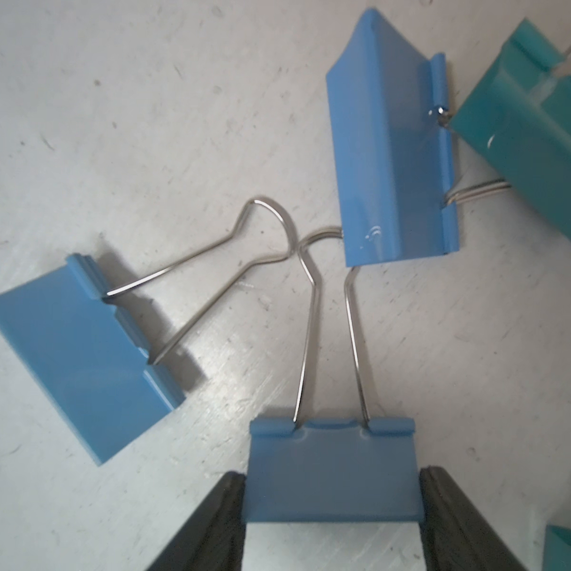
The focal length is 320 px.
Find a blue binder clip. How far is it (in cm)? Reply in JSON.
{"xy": [81, 346], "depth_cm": 9.0}
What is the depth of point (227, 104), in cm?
9.4
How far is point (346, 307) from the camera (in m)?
0.099
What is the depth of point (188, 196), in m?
0.096
